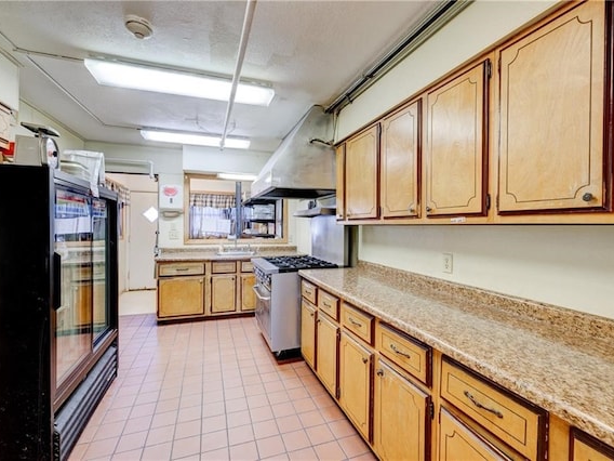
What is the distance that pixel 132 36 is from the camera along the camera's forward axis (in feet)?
6.45

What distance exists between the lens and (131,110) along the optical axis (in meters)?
3.22

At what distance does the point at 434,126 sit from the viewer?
1.65 m

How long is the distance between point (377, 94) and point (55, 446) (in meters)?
2.89

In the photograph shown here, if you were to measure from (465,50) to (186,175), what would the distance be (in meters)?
4.21

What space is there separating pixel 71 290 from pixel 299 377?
6.11 feet

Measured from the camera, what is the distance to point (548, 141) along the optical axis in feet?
3.54

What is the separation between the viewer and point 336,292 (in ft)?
6.70

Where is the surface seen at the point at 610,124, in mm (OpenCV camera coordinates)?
(943, -327, 907)

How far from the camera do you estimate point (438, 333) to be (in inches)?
47.9

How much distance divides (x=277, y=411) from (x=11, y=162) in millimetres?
2145

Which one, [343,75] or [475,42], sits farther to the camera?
[343,75]

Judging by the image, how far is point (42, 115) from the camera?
10.8 ft

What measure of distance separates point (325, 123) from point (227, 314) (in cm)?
292

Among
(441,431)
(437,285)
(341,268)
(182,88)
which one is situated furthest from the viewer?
(341,268)

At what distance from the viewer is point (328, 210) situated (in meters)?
3.09

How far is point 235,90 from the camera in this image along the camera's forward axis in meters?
2.41

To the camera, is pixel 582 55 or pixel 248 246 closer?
pixel 582 55

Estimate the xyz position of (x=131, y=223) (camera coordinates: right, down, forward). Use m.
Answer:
(-3.48, -0.14, 5.97)

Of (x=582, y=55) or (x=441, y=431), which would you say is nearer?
(x=582, y=55)

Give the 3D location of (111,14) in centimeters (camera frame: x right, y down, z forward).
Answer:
(-114, -127, 177)

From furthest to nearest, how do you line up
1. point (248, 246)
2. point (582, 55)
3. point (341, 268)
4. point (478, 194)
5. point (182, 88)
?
point (248, 246) > point (341, 268) > point (182, 88) > point (478, 194) > point (582, 55)

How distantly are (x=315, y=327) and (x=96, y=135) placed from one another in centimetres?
397
